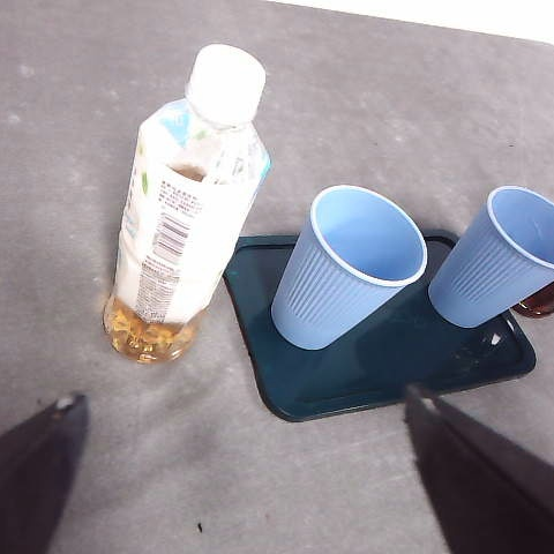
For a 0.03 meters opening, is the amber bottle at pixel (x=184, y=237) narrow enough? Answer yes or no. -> no
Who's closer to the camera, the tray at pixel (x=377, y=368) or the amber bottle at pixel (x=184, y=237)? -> the amber bottle
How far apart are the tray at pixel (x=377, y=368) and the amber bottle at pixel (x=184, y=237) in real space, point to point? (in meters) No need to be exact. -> 0.22 meters
